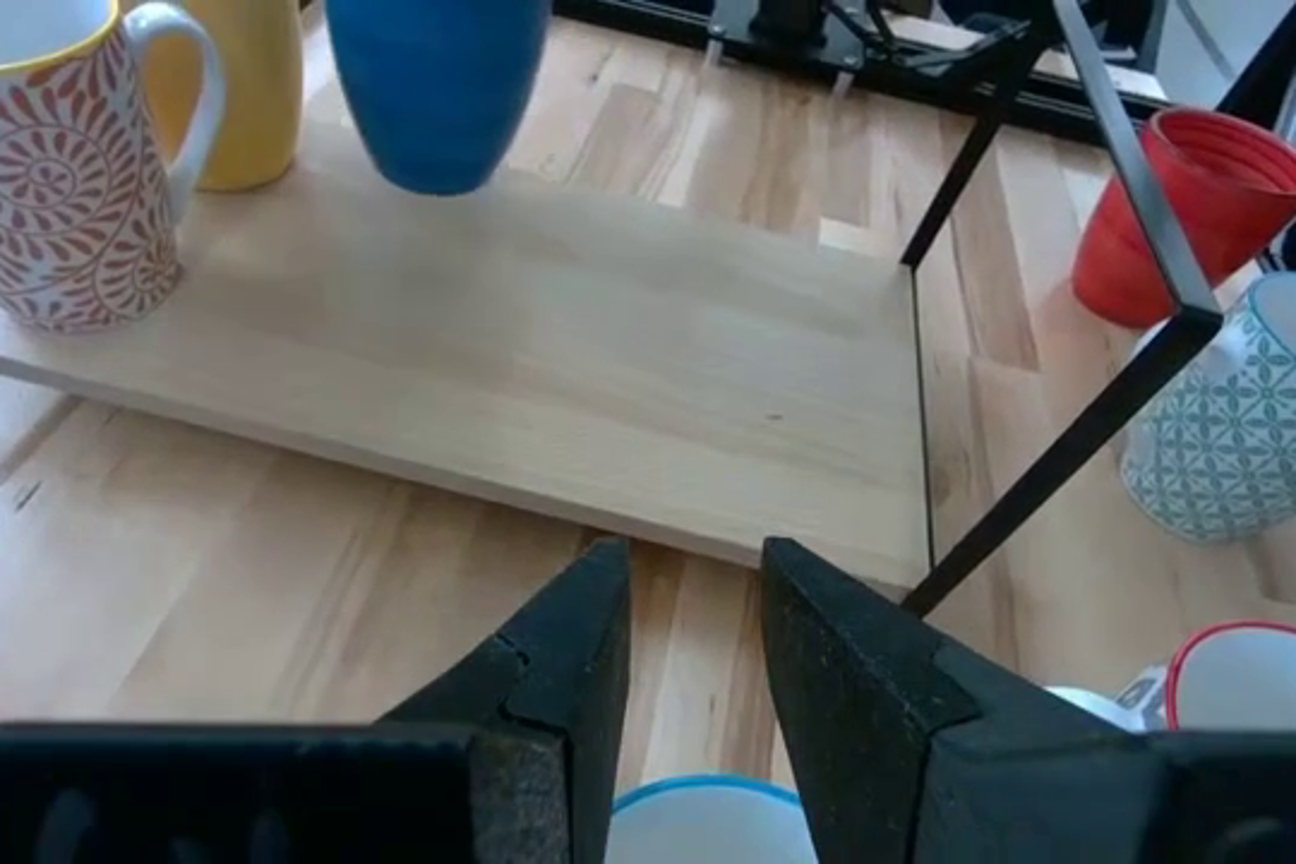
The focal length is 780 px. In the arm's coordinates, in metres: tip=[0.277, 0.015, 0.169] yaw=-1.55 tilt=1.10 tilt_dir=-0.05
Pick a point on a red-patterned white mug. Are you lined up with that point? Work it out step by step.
Red-patterned white mug: at (18, 154)
Spot straight below the gripper: below the picture
Gap right in the picture ≈ -0.192 m
Gap up in the picture ≈ 0.161 m
Picture right, in the arm's axes = (cos(yaw), sin(yaw)) = (cos(-1.55), sin(-1.55)) = (0.021, -1.000)
Picture up, in the arm's axes = (-sin(yaw), cos(yaw)) = (1.000, 0.021)
Move = gap right * picture right + gap up * picture up = -0.192 * (0.021, -1.000) + 0.161 * (1.000, 0.021) = (0.157, 0.195) m
Target = tip + move = (0.277, 0.015) + (0.157, 0.195) = (0.434, 0.210) m
Distance to move = sqrt(0.157^2 + 0.195^2) = 0.250 m
Lined up (within 0.02 m)? 0.250 >= 0.02, so no
